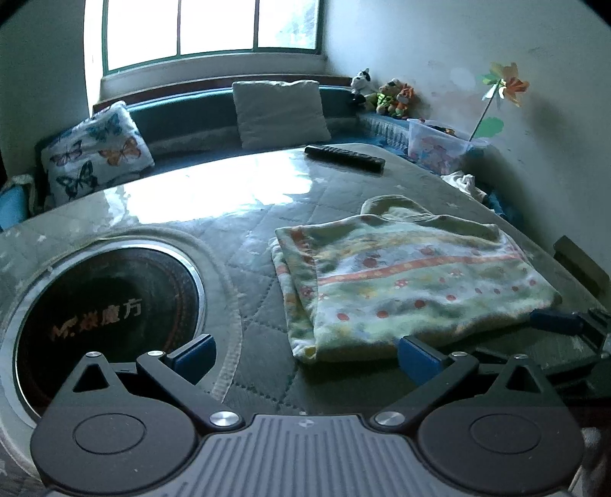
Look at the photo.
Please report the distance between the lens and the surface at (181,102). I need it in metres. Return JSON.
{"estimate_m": 1.404}
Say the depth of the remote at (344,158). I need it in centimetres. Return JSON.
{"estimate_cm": 53.9}
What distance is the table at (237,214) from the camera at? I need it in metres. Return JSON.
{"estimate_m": 0.365}
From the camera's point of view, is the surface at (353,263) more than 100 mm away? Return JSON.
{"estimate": true}
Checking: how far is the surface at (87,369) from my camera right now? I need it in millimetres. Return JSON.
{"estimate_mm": 71}
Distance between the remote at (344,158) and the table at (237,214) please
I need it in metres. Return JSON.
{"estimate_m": 0.285}
